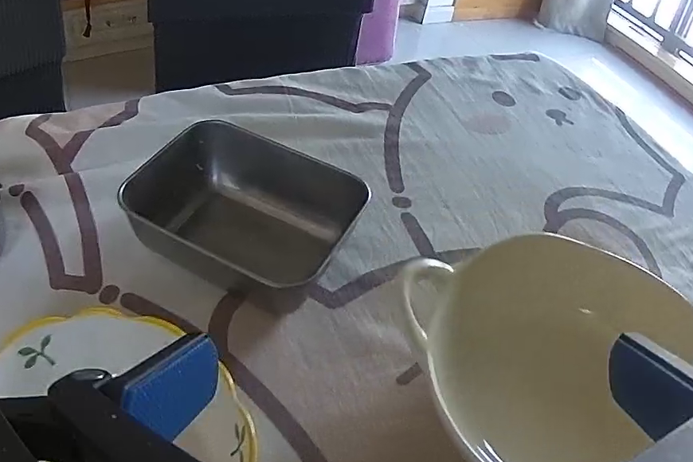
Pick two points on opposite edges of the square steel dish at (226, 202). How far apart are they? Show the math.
True size ≈ 13.4 cm
Edges: (147, 160), (332, 253)
Size in the image = √((332 - 147)² + (253 - 160)²) = 207 px
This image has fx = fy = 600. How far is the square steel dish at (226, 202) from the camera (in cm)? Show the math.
Distance from the camera = focal length × true size / size in the image = 600 × 13.4 / 207 = 38.8 cm
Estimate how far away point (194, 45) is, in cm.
92.1
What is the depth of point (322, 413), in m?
0.299
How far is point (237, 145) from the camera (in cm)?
39.3
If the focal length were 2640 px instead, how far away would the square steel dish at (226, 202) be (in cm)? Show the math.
Distance from the camera = focal length × true size / size in the image = 2640 × 13.4 / 207 = 170.9 cm
